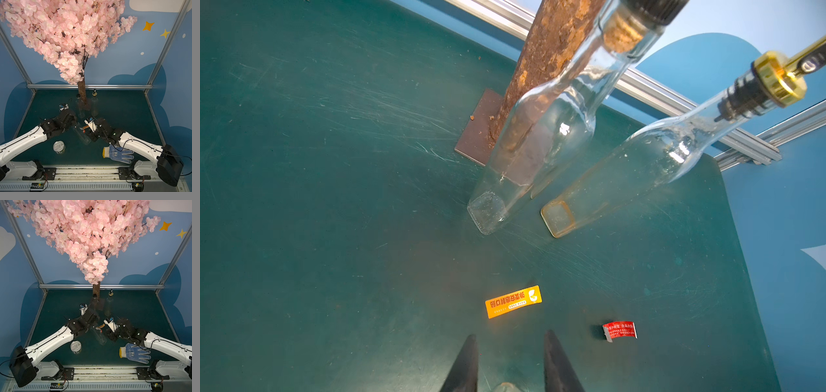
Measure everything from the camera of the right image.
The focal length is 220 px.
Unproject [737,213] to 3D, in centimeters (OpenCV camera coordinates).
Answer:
(59.1, -0.1, 56.5)

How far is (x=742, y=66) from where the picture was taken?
1.401 ft

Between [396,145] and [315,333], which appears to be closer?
[315,333]

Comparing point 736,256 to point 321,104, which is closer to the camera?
point 321,104

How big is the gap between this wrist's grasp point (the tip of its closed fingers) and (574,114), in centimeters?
12.3

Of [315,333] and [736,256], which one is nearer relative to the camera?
[315,333]

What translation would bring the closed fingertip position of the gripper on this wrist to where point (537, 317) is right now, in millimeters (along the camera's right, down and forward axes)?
(39, 82, 204)

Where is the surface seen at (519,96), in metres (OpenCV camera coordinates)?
(0.013, -0.134, 0.269)

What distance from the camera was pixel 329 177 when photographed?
26.3cm

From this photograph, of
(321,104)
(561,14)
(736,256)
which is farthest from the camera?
(736,256)

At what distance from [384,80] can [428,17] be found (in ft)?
0.537

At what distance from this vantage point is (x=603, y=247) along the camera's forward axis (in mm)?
375

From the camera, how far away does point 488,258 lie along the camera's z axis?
0.983 ft

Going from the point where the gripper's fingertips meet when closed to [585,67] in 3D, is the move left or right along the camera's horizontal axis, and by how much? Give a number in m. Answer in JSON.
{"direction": "right", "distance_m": 0.041}

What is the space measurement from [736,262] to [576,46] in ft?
1.939

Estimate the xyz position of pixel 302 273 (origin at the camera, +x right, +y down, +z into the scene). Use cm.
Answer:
(-21.5, 5.9, 22.8)

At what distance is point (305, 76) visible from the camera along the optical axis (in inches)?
11.37

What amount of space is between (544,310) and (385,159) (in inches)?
11.36

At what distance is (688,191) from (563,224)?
0.405m

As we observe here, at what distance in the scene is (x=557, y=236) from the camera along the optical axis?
1.120ft

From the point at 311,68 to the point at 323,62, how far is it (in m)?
0.018

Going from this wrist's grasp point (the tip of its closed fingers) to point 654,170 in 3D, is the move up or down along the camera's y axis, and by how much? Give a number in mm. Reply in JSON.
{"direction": "up", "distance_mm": 85}

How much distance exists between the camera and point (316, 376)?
20.9 cm

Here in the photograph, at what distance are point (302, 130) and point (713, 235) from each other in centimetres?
76.5

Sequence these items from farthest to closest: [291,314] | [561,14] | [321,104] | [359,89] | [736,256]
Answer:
1. [736,256]
2. [359,89]
3. [321,104]
4. [291,314]
5. [561,14]

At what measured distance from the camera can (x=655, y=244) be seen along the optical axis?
421 mm

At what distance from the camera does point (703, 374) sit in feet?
1.214
